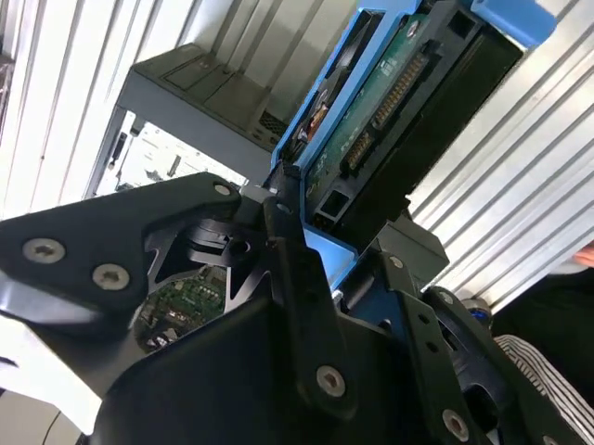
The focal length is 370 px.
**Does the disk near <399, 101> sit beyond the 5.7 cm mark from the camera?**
Yes.

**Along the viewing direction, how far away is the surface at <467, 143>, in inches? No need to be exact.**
19

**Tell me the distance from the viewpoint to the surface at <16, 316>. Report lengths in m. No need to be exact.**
0.06

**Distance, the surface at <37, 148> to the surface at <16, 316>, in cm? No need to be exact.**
60

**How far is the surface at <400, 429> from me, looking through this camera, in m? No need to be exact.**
0.07

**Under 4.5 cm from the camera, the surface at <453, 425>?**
No.

